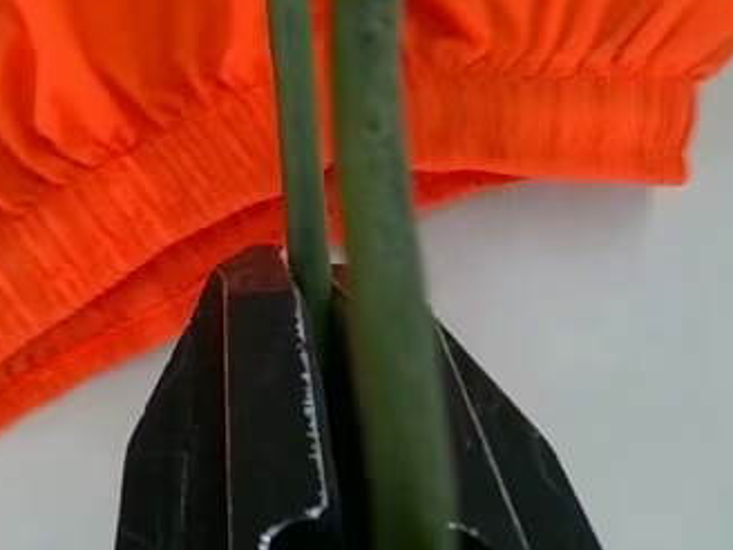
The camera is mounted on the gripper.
**Along the viewing direction, how far away is the surface at (83, 144)? Round it. Spell it out.**
Sixteen centimetres.

**Along the viewing direction, how far away is the surface at (644, 50)? Round it. Spell it out.**
Twenty centimetres.

**Along the viewing direction, how far away is the surface at (611, 162)? Round it. Spell it out.**
Twenty centimetres.

**Along the viewing direction, how far away is the surface at (465, 410)? Round it. Spell it out.**
Seven centimetres.

**Along the viewing direction, how far away is the surface at (18, 282)? Round it. Spell it out.**
Sixteen centimetres.

**Along the viewing direction, how far away is the surface at (407, 506)? Round it. Spell it out.**
Seven centimetres.

